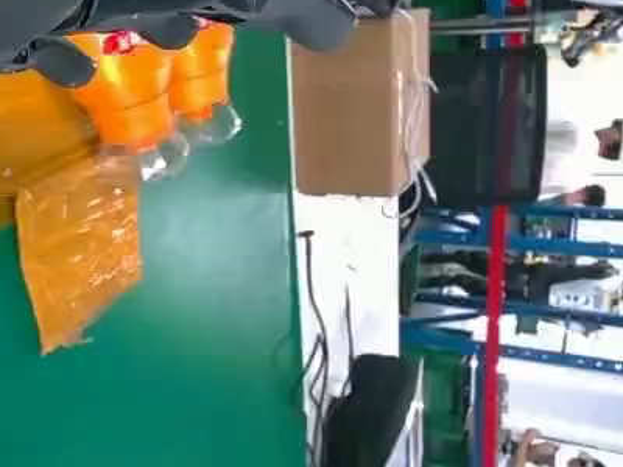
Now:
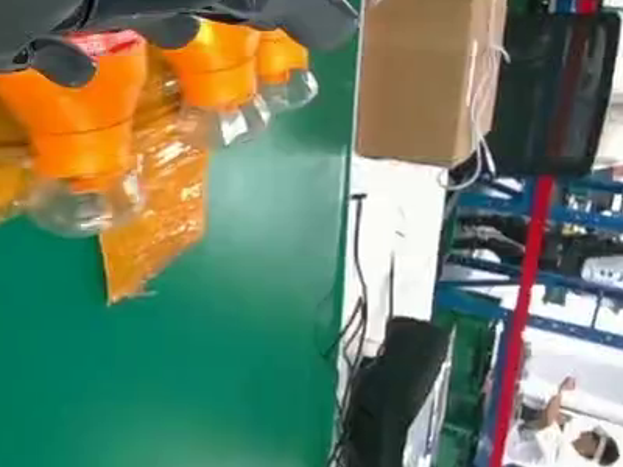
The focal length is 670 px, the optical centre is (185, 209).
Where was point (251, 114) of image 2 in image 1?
[168, 150]
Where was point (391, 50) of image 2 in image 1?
[320, 87]
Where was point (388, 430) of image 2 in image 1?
out of view
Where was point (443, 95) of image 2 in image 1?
[374, 127]
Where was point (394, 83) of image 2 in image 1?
[327, 119]
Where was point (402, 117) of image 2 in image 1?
[338, 151]
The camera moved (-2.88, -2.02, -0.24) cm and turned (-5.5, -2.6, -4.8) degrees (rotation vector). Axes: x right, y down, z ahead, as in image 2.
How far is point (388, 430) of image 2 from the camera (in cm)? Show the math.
In image 1: out of view, so can't triangulate
Estimated depth ≈ 101.7 cm
